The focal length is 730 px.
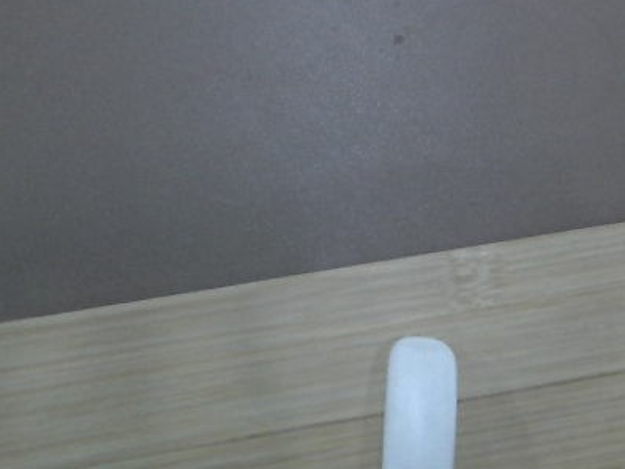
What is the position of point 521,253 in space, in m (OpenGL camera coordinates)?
(0.058, -0.005, -0.201)

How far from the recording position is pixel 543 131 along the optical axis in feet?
0.78

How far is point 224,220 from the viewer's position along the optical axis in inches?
9.01

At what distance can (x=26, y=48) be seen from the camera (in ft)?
0.85

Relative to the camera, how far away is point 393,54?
252mm

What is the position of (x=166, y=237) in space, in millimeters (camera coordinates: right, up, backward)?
(-45, -1, -227)

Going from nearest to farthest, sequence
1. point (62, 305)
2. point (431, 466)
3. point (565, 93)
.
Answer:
point (431, 466)
point (62, 305)
point (565, 93)

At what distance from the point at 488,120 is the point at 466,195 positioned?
2.9 cm

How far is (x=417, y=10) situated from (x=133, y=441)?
0.565 ft

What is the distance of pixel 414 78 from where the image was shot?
0.25 meters

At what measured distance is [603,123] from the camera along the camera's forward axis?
0.24 metres

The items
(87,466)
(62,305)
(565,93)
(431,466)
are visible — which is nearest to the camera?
(431,466)

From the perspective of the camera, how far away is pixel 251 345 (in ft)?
0.64

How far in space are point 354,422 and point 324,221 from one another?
6.7 centimetres

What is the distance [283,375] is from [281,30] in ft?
0.42

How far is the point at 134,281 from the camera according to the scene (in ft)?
0.73

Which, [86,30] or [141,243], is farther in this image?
[86,30]

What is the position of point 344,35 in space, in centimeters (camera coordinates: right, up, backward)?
(1.1, 7.0, -25.6)

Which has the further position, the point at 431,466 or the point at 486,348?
the point at 486,348

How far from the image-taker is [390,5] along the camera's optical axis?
26.1 centimetres

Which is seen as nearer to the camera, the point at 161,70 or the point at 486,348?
the point at 486,348

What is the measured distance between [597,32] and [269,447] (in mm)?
181

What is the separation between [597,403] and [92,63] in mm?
194
